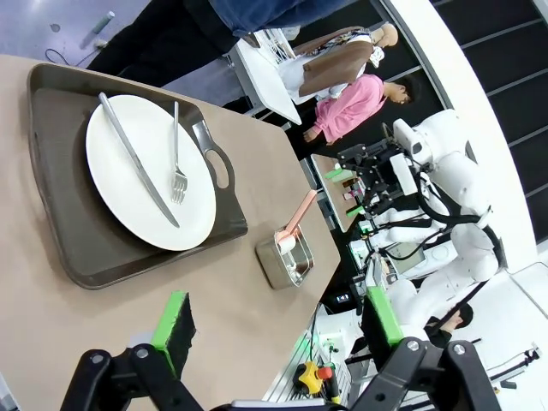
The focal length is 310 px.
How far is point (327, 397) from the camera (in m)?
0.907
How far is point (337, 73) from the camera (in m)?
1.794
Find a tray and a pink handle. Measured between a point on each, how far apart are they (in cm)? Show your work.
Tray: pixel (101, 254), depth ≈ 31.6 cm
Pink handle: pixel (311, 196), depth ≈ 68.1 cm
Gap across the image ≈ 29.2 cm
Depth gap = 68.1 - 31.6 = 36.5 cm
Straight-line distance = √(gap across the image² + depth gap²) = √(29.2² + 36.5²) = 46.7 cm
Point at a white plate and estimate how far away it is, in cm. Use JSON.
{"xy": [147, 124], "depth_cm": 45.9}
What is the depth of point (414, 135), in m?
0.537
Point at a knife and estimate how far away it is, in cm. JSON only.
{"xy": [104, 98], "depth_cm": 36.6}
